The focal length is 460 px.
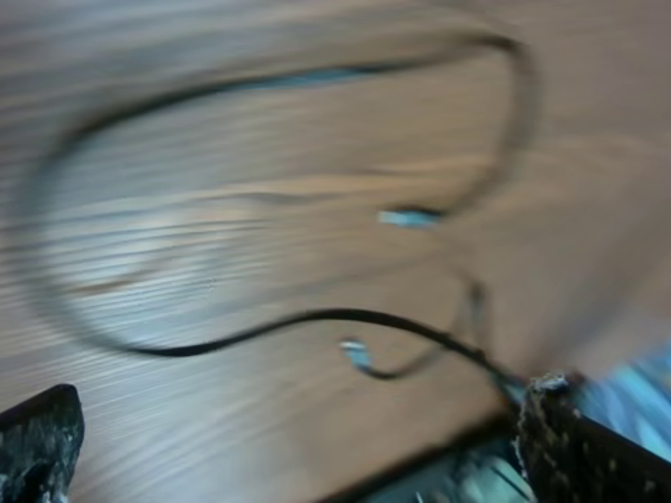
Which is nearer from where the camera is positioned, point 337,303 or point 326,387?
point 337,303

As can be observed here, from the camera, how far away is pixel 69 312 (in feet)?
0.68

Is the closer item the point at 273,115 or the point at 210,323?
the point at 273,115

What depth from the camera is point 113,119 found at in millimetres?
175

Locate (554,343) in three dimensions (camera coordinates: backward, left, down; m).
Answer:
(-0.545, -0.256, 0.107)

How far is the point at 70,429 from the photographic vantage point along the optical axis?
8.7cm

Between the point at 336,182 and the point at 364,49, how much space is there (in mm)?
69

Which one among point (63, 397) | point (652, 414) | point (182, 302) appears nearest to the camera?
point (63, 397)

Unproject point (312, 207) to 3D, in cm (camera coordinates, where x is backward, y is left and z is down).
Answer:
(-25.2, 1.3, -2.4)

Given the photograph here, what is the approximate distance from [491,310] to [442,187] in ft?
0.57

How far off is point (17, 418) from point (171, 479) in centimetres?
28.9

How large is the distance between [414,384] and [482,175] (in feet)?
0.69

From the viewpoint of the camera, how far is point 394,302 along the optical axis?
340 mm

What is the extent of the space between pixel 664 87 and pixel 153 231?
398 mm

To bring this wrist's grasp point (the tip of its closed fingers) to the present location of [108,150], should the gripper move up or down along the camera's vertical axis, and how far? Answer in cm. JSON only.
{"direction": "up", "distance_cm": 7.6}

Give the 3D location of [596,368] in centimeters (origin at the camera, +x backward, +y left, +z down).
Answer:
(-68.7, -38.3, 17.2)

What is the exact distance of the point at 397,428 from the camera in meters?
0.46

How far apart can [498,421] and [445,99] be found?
464 mm

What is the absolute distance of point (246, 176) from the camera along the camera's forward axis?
0.723 feet

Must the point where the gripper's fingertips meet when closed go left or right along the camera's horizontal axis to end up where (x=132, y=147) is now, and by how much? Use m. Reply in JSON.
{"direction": "left", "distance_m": 0.078}

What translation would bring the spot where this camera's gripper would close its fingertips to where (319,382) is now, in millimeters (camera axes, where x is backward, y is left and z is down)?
(-250, 6, 65)

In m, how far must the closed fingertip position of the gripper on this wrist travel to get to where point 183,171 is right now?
0.14

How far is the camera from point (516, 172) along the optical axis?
33.0 cm

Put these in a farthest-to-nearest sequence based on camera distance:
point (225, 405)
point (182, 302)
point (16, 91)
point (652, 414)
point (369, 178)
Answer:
point (652, 414) > point (225, 405) > point (369, 178) > point (182, 302) > point (16, 91)

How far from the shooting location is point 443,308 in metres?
0.38

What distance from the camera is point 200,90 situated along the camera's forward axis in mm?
187

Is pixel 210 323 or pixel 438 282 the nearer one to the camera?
pixel 210 323
